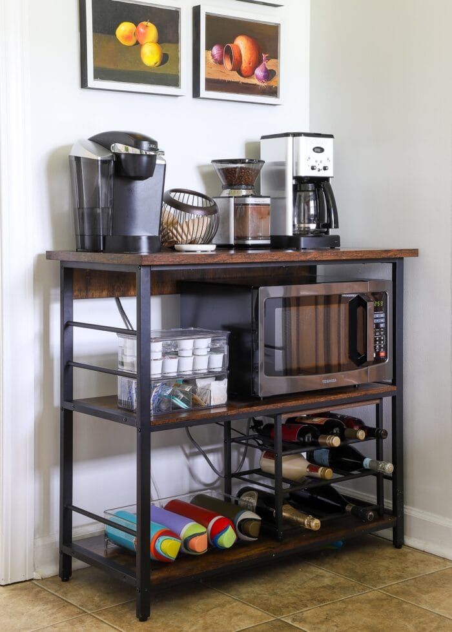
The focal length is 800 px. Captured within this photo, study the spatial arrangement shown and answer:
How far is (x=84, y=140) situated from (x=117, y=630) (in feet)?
4.40

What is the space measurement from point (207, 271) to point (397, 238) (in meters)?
0.64

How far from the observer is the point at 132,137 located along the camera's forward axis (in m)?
2.21

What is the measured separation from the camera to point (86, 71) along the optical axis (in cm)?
239

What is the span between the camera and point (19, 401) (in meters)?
2.36

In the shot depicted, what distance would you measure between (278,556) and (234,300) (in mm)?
755

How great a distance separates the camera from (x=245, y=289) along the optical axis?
2303 millimetres

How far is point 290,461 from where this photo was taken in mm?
2508

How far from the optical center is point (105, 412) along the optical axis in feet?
7.22

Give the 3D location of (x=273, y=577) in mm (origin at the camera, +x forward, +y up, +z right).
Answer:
(2414, -786, 143)

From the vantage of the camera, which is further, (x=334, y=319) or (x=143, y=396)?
(x=334, y=319)

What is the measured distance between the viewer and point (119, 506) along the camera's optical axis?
2.62 metres

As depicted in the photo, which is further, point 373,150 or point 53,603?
point 373,150

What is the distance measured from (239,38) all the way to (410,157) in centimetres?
70

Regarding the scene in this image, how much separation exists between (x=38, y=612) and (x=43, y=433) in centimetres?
51

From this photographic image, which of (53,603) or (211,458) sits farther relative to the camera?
(211,458)

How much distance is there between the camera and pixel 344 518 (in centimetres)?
261

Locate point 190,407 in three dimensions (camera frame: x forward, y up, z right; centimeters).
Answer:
(222, -25, -10)

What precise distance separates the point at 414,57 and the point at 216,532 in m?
1.60

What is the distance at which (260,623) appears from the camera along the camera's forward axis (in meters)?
2.11

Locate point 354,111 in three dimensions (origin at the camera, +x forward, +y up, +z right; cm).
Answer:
(279, 71, 45)
